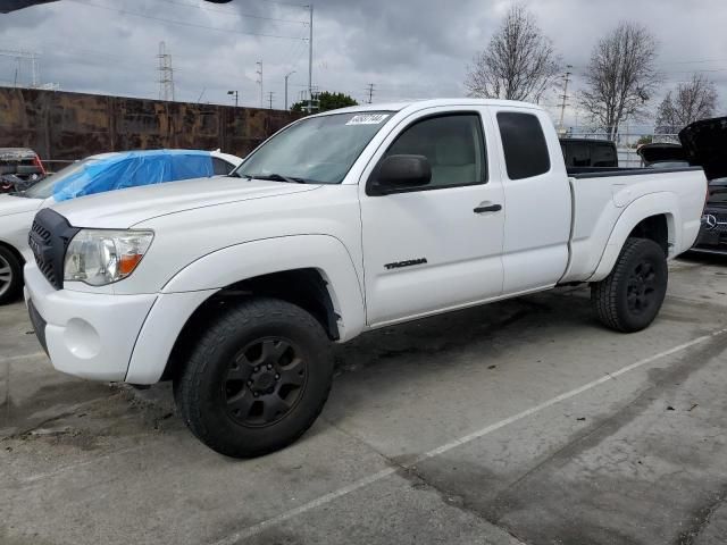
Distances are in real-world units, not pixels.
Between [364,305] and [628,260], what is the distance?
277 centimetres

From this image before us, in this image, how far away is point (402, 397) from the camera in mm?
4129

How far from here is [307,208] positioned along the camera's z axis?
3316 mm

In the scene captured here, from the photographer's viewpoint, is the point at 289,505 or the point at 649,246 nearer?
the point at 289,505

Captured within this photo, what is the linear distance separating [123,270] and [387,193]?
1527mm

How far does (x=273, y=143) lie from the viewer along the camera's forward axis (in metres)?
4.63

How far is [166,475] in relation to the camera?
3.17 metres

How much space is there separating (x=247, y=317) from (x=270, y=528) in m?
1.00

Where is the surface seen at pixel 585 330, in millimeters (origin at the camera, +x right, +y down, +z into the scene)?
(2009, 529, 5594)

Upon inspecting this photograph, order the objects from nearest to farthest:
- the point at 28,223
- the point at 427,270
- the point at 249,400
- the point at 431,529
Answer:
the point at 431,529
the point at 249,400
the point at 427,270
the point at 28,223

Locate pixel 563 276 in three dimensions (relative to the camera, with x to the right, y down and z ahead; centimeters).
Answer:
(154, 3, 475)

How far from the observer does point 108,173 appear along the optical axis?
7367mm

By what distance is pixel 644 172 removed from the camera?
5.34 m

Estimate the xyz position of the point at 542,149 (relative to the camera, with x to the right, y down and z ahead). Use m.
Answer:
(1.32, -0.91, 4.58)

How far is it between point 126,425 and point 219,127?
1703 cm

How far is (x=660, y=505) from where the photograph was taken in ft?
9.35

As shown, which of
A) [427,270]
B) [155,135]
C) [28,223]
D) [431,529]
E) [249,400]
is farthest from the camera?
[155,135]

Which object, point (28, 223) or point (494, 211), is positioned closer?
point (494, 211)

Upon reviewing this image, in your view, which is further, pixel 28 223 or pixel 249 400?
pixel 28 223

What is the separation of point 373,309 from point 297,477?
103cm

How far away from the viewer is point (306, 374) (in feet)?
10.9

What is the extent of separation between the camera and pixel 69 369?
2965 mm

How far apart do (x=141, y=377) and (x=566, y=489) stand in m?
2.11
